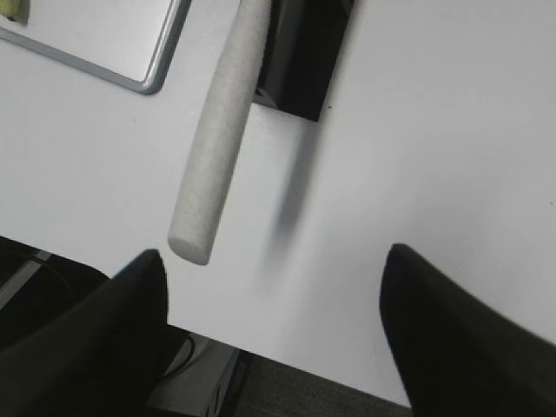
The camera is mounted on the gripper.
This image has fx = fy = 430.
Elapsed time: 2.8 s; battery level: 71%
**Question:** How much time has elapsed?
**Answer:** The elapsed time is 2.8 s.

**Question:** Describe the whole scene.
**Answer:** A white tabletop is seen from above, with a light grey cylindrical rod extending over it beside a black block-like object. The corner of a grey-rimmed panel or tray sits at the upper left, with something yellowish-green on it. Two blurry dark gripper fingers reach in from the bottom, and a dark area with a cable is visible beyond the table's edge.

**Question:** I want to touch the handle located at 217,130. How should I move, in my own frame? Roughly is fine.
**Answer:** left by 2 centimetres; up by 2 centimetres; forward by 7 centimetres

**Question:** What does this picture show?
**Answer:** A pale, rounded rod sticks out over a white surface next to a black object, with two dark gripper fingers in the foreground.

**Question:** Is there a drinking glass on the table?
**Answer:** No, there is no drinking glass on the table.

